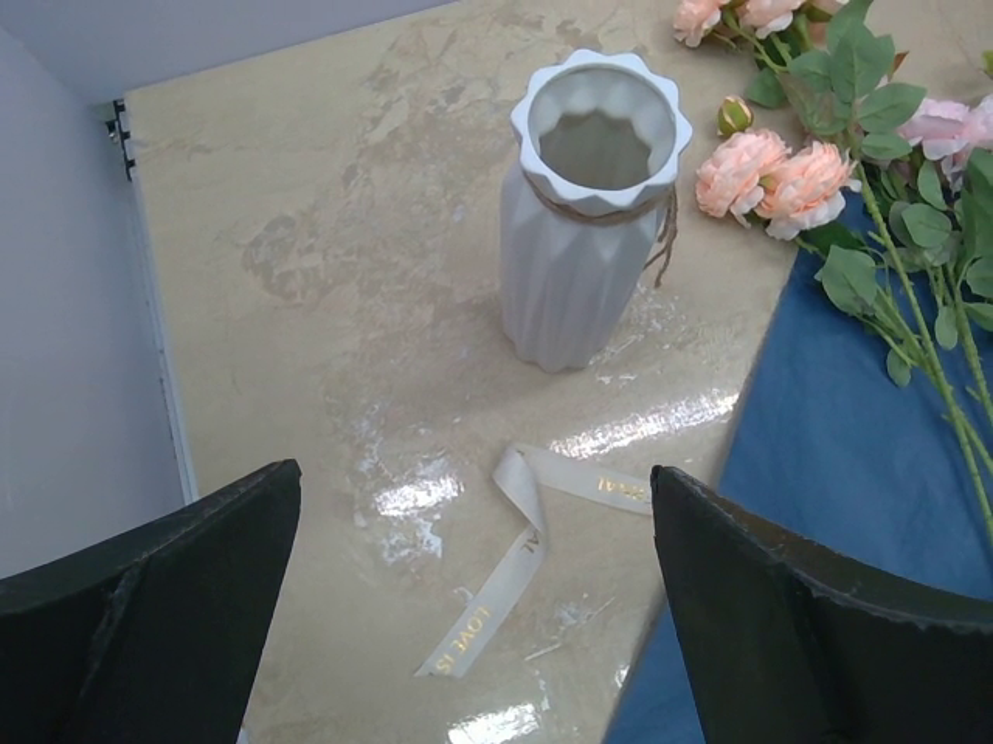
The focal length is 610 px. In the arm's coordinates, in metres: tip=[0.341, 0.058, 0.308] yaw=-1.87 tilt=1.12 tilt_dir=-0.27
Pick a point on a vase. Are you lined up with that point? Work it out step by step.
Vase: pixel (601, 130)
Where the gripper would land if it went straight down: (510, 523)
Offset right in the picture ≈ 0.048 m
Offset up in the picture ≈ 0.164 m
Picture right, in the arm's axes = (cos(yaw), sin(yaw)) = (cos(-1.87), sin(-1.87)) = (-0.295, -0.956)
Picture up, in the arm's axes = (-sin(yaw), cos(yaw)) = (0.956, -0.295)
Move = offset right · picture right + offset up · picture up = 0.048 · (-0.295, -0.956) + 0.164 · (0.956, -0.295) = (0.143, -0.094) m
Goal = tip + move = (0.341, 0.058) + (0.143, -0.094) = (0.484, -0.036) m
Distance to move = √(0.143² + (-0.094)²) = 0.171 m
Lined up (within 0.02 m)? 0.171 ≥ 0.02, so no
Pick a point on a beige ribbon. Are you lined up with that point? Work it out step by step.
Beige ribbon: pixel (525, 468)
Where the gripper would land if it went straight down: (510, 523)
Offset right in the picture ≈ 0.011 m
Offset up in the picture ≈ 0.036 m
Picture right, in the arm's axes = (cos(yaw), sin(yaw)) = (cos(-1.87), sin(-1.87)) = (-0.295, -0.956)
Picture up, in the arm's axes = (-sin(yaw), cos(yaw)) = (0.956, -0.295)
Move = offset right · picture right + offset up · picture up = 0.011 · (-0.295, -0.956) + 0.036 · (0.956, -0.295) = (0.031, -0.021) m
Goal = tip + move = (0.341, 0.058) + (0.031, -0.021) = (0.372, 0.037) m
Distance to move = √(0.031² + (-0.021)²) = 0.037 m
Lined up (within 0.02 m)? 0.037 ≥ 0.02, so no
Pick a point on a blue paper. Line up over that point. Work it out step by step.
Blue paper: pixel (846, 458)
Where the gripper would land if it went straight down: (510, 523)
Offset right in the picture ≈ 0.246 m
Offset up in the picture ≈ 0.047 m
Picture right, in the arm's axes = (cos(yaw), sin(yaw)) = (cos(-1.87), sin(-1.87)) = (-0.295, -0.956)
Picture up, in the arm's axes = (-sin(yaw), cos(yaw)) = (0.956, -0.295)
Move = offset right · picture right + offset up · picture up = 0.246 · (-0.295, -0.956) + 0.047 · (0.956, -0.295) = (-0.028, -0.249) m
Goal = tip + move = (0.341, 0.058) + (-0.028, -0.249) = (0.313, -0.191) m
Distance to move = √((-0.028)² + (-0.249)²) = 0.251 m
Lined up already (within 0.02 m)? 0.251 ≥ 0.02, so no
